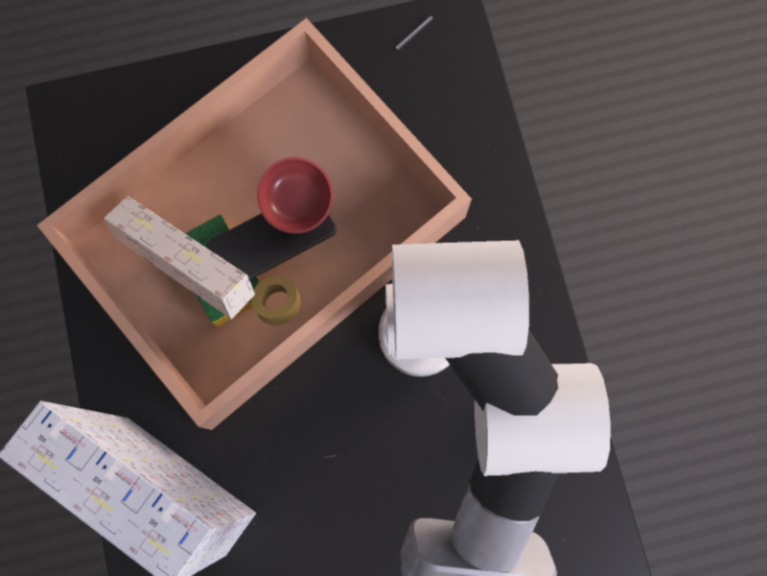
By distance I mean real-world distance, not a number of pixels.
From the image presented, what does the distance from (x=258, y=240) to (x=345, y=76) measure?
0.729 ft

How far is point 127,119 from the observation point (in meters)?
1.092

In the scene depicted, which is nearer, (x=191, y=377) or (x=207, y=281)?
(x=207, y=281)

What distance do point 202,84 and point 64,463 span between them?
549 millimetres

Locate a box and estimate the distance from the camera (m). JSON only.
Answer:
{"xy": [127, 488], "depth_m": 0.736}

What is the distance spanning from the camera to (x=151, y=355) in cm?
95.5

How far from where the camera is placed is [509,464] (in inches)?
22.99

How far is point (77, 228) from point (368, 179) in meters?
0.357

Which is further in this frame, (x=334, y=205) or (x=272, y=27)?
(x=272, y=27)

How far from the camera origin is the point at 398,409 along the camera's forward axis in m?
1.018

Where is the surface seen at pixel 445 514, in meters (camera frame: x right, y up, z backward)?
(0.072, -0.261, -0.994)

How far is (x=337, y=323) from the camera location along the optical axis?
1028mm

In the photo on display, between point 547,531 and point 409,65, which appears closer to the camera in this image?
point 547,531

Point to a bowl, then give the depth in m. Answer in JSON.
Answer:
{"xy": [294, 195], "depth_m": 1.008}

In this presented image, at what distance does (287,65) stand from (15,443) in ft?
1.855

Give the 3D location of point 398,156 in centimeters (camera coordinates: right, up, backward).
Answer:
(1.9, 16.4, -108.0)

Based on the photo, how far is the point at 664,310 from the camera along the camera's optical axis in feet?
6.550

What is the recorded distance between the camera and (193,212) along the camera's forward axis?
106.4 centimetres

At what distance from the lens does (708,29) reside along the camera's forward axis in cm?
214.3
